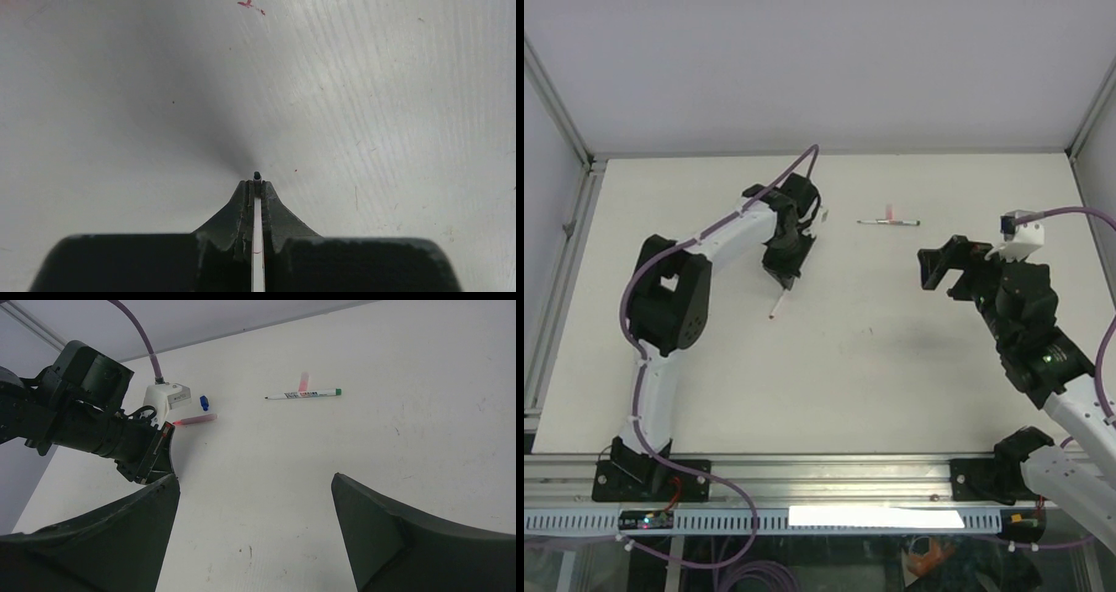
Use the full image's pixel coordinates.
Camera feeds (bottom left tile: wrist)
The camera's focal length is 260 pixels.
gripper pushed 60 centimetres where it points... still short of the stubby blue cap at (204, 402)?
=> No
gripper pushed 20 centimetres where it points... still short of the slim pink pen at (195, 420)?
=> Yes
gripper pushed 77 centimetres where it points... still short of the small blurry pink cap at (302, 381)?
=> No
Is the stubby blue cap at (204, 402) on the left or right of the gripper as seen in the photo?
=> Left
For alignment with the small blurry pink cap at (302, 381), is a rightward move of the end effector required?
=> Yes
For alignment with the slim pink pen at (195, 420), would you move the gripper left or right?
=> Left
